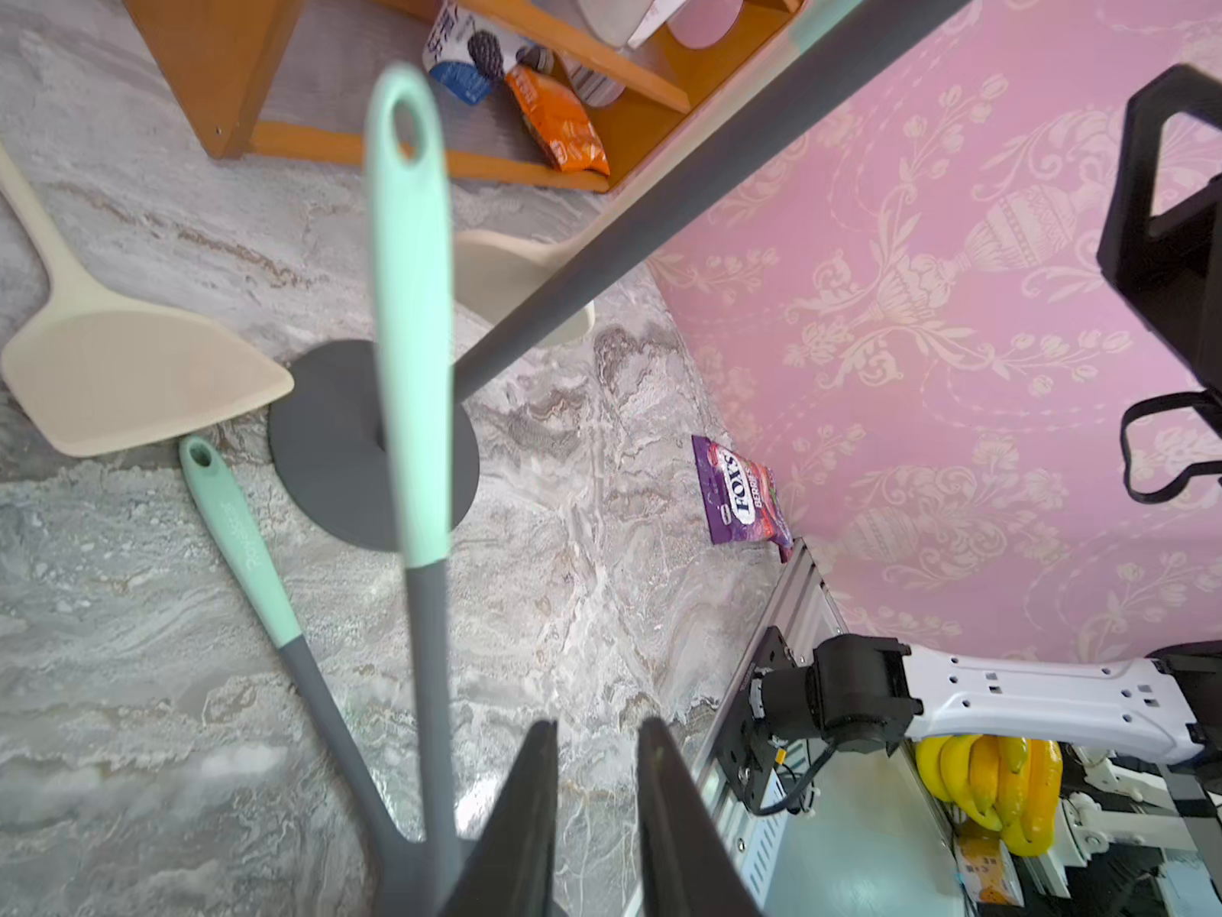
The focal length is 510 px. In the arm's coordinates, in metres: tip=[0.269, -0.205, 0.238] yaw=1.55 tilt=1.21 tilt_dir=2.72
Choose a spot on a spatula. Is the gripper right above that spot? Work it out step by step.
Spatula: pixel (118, 371)
Where the gripper would land: (233, 775)
Gap right in the picture ≈ -0.102 m
Gap up in the picture ≈ 0.149 m
Picture right, in the arm's axes = (cos(yaw), sin(yaw)) = (cos(1.55), sin(1.55)) = (0.021, 1.000)
Picture up, in the arm's axes = (-sin(yaw), cos(yaw)) = (-1.000, 0.021)
Move = gap right × picture right + gap up × picture up = -0.102 × (0.021, 1.000) + 0.149 × (-1.000, 0.021) = (-0.151, -0.099) m
Goal = tip + move = (0.269, -0.205) + (-0.151, -0.099) = (0.118, -0.304) m
Distance to move = √((-0.151)² + (-0.099)²) = 0.181 m
Lined up (within 0.02 m)? 0.181 ≥ 0.02, so no
